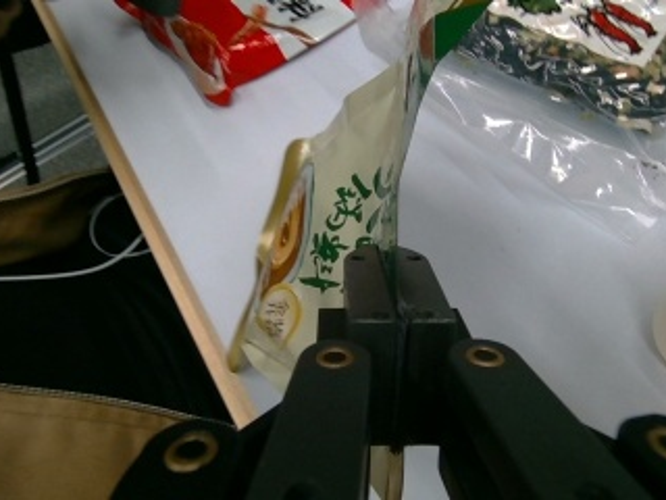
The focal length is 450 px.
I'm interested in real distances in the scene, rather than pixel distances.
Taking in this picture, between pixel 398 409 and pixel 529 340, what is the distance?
14.2 cm

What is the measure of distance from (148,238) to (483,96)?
0.22 m

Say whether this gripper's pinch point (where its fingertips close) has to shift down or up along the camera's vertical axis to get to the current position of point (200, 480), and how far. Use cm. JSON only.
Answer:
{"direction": "down", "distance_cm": 1.9}

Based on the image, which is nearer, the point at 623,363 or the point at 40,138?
the point at 623,363

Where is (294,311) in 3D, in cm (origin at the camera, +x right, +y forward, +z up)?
(-1.4, 16.8, -2.3)

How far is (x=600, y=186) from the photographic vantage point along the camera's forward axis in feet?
0.71

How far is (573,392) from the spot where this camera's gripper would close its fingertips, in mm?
128

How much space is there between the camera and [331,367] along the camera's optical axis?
67 mm

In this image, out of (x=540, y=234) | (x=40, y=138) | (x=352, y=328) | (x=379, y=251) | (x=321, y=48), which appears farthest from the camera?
(x=40, y=138)

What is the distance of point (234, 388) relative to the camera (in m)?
0.22

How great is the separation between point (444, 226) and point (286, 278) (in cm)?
9.9

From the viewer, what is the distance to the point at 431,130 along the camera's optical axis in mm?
254

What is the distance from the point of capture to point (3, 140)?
130.7cm

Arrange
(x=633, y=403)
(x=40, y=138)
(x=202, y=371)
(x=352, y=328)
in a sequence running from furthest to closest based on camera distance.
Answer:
(x=40, y=138) > (x=202, y=371) > (x=633, y=403) > (x=352, y=328)

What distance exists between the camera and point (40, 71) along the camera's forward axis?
4.688 feet

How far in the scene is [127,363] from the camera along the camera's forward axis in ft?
0.86

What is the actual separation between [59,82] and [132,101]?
1.34 metres

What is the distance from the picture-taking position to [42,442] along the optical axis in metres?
0.20

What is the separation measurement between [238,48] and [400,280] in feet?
0.82

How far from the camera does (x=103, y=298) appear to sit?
292 millimetres

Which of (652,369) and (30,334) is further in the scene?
(30,334)

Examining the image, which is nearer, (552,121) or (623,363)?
(623,363)

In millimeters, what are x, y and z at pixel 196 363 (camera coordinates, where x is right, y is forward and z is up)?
(-77, 259, -64)

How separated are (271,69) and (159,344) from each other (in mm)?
188

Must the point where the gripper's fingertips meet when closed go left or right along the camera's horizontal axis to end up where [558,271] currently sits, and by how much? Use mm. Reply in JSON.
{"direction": "right", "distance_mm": 94}

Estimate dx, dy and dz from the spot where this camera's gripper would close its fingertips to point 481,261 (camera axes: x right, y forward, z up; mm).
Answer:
(60, 105, 1)

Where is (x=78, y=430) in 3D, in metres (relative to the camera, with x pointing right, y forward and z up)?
(-0.114, 0.204, -0.081)
